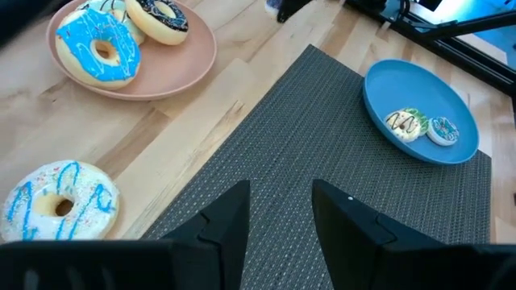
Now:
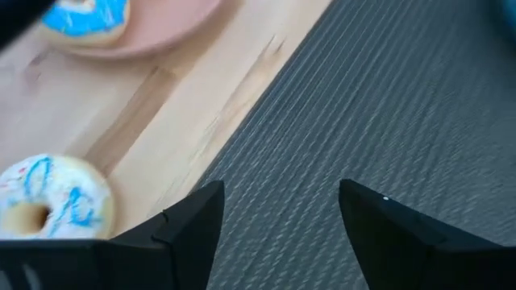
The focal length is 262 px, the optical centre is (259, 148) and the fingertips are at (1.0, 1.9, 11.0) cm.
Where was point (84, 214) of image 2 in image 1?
[105, 203]
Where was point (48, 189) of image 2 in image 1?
[78, 184]
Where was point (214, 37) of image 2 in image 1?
[195, 96]
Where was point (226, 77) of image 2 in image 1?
[204, 123]
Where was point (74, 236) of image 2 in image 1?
[97, 218]
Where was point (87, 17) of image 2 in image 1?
[113, 69]
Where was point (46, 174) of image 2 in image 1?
[76, 173]
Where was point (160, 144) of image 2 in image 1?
[154, 163]
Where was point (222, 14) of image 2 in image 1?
[202, 81]
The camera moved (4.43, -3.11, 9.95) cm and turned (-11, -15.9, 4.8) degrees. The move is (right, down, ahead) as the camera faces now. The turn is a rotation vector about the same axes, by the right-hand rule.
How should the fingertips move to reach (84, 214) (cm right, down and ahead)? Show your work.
Same point in image 1: (105, 203)
Lens distortion: small
With the camera's turn undone = (105, 203) rotated by (11, 15.9, -4.8) degrees = (196, 157)
Disparity in x = 196 - 84 = 112 px
Pixels from centre = 196 - 259 = -63 px
Depth = (focal length × move right - pixels from centre × move ahead) / disparity = (262 × 4.43 - (-63) × 9.95) / 112 = (1160.66 - (-626.85)) / 112 = 1787.51 / 112 = 16.0 cm
Right of the camera = (x - centre x) × depth / focal length = (84 - 259) × 16.0 / 262 = -10.7 cm
Down from the camera = (y - centre y) × depth / focal length = (214 - 148) × 16.0 / 262 = 4.0 cm
From the fingertips = (right, down, depth) - fingertips = (-10.7, 4.0, 16.0) - (1.0, 1.9, 11.0) = (-11.7, 2.1, 5.0) cm
Would closing now pinch that exact spot? no
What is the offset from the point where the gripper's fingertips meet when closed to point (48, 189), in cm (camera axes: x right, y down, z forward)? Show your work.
Same point in image 1: (78, 184)
Lens distortion: small
With the camera's turn undone = (78, 184) rotated by (11, 15.9, -4.8) degrees = (173, 142)
Disparity in x = 173 - 48 = 125 px
Pixels from centre = 173 - 259 = -86 px
Depth = (focal length × move right - pixels from centre × move ahead) / disparity = (262 × 4.43 - (-86) × 9.95) / 125 = (1160.66 - (-855.7)) / 125 = 2016.36 / 125 = 16.1 cm
Right of the camera ≈ -13.1 cm
Down from the camera ≈ 2.6 cm
From the fingertips = (right, down, depth) - fingertips = (-13.1, 2.6, 16.1) - (1.0, 1.9, 11.0) = (-14.1, 0.7, 5.1) cm
Would closing now pinch that exact spot? no
